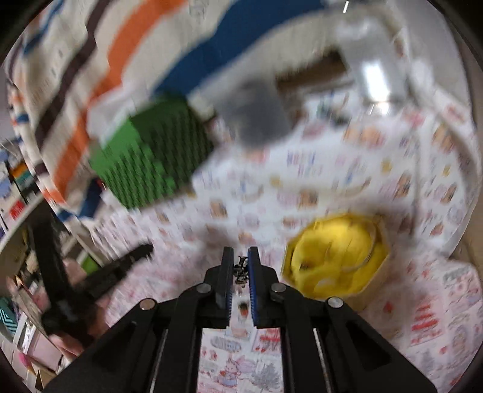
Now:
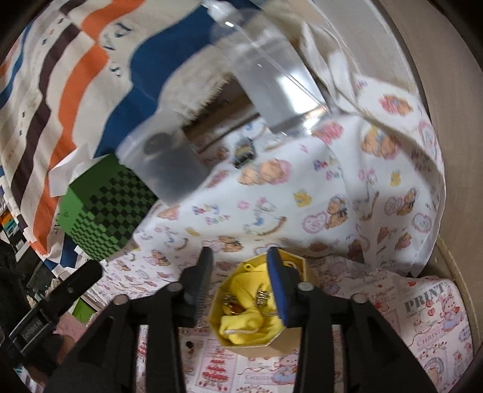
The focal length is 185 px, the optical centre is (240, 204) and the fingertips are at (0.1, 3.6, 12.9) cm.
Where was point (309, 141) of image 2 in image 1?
[400, 120]
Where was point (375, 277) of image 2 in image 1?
[422, 250]
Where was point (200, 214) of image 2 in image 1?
[293, 163]
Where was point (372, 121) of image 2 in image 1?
[442, 121]
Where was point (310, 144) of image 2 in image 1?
[401, 124]
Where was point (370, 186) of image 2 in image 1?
[431, 170]
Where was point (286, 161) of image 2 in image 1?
[385, 131]
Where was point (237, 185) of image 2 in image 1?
[340, 142]
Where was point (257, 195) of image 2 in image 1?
[355, 154]
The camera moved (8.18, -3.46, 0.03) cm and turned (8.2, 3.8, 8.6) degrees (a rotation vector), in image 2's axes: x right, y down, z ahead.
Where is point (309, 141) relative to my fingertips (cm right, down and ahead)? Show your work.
Same point in image 1: (400, 120)
Lens distortion: too large to triangulate
Depth by eye: about 14.0 cm
Right of the camera: about 5.8 cm
Down from the camera: about -5.2 cm
Offset = (right, down, depth) - fingertips = (5.8, -5.2, 14.0) - (0.1, 3.6, 12.9) = (5.7, -8.8, 1.1) cm
Would closing now pinch that exact spot? no
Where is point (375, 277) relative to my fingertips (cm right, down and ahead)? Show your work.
Same point in image 1: (422, 250)
Lens distortion: too large to triangulate
Depth by eye: about 14.9 cm
Right of the camera: about 14.7 cm
Down from the camera: about 8.0 cm
Offset = (right, down, depth) - fingertips = (14.7, 8.0, 14.9) - (0.1, 3.6, 12.9) = (14.6, 4.4, 2.0) cm
Would closing now pinch that exact spot? no
